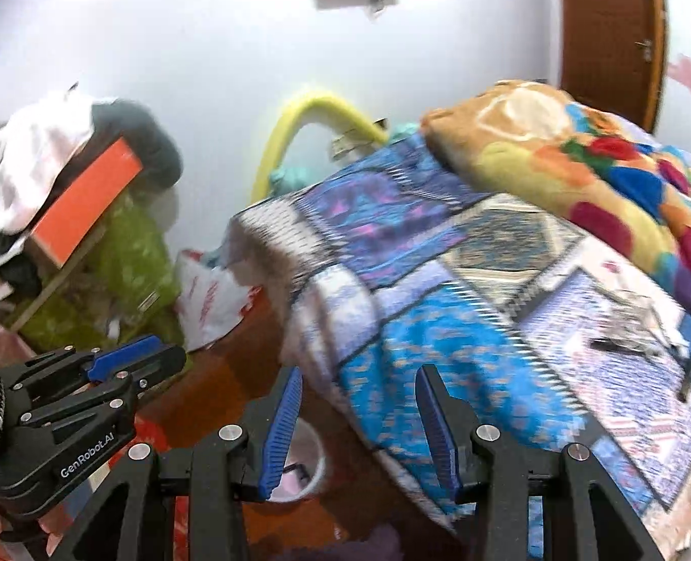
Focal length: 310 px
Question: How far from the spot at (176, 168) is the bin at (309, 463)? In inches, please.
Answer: Approximately 36.0 inches.

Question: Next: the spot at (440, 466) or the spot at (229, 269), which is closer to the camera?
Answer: It looks like the spot at (440, 466) is nearer.

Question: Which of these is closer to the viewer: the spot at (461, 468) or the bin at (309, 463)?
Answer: The spot at (461, 468) is nearer the lens.

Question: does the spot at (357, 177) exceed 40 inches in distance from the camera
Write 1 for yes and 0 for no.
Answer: 0

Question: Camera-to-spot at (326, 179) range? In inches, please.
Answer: 22.4 inches or so.

